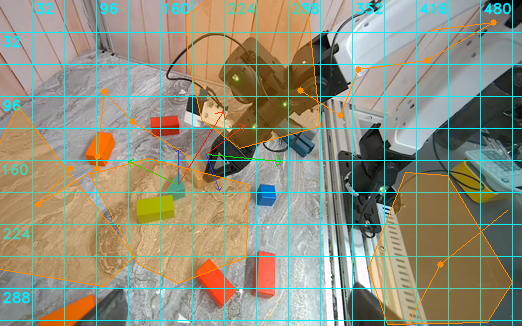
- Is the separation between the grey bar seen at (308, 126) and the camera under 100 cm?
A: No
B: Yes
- B
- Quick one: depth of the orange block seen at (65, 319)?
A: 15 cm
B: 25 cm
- B
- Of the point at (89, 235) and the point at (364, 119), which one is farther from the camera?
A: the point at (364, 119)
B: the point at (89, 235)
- A
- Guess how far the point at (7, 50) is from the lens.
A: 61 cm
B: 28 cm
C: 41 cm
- C
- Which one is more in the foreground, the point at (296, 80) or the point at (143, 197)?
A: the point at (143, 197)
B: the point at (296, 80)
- B
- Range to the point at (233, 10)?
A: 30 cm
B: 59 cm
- B
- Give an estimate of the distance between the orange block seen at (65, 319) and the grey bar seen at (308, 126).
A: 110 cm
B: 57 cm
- B
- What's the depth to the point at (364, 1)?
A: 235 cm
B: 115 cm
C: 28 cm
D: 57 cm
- D
